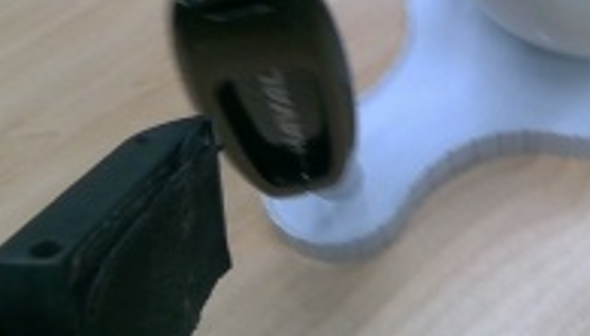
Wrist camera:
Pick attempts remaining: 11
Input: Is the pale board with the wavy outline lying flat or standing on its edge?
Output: The pale board is lying flat on the surface.
Input: I want to know how far the glossy black oval key fob at x=264, y=80 is from the surface at x=71, y=240. [inches] Round it. Spell it out.
Output: four inches
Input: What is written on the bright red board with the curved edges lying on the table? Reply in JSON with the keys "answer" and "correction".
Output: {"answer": null, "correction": "The board with the curved edges is pale bluish white, not bright red, and no writing can be seen on it."}
Input: Report the depth difference of the glossy black oval key fob at x=264, y=80 with respect to the surface at x=71, y=240. [inches] Round it. Spell it out.
Output: four inches
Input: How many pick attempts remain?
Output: There are 11 pick attempts remaining.
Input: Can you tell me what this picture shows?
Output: A blurry close-up shows a glossy dark rounded object with light lettering next to a black gripper finger, above a pale curved board on a light wood-look surface.
